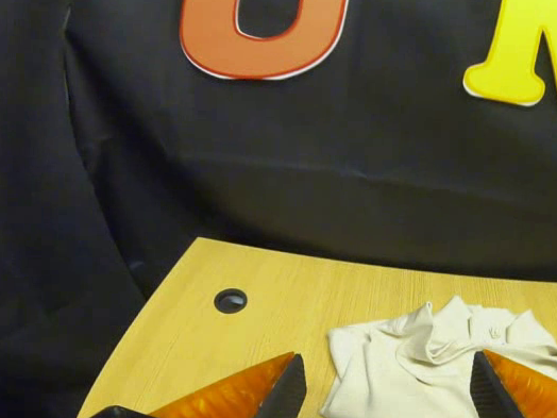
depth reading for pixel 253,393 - 11.2 cm
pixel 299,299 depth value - 43.0 cm
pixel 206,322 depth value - 41.3 cm
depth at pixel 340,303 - 41.2 cm
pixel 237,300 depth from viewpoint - 44.0 cm
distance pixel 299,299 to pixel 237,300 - 8.3 cm
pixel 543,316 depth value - 31.9 cm
